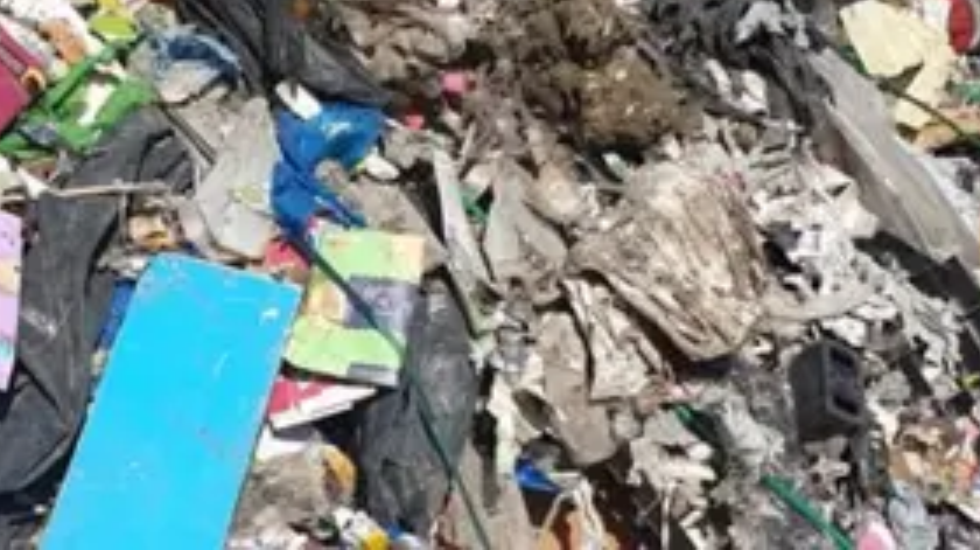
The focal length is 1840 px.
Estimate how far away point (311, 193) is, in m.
4.14
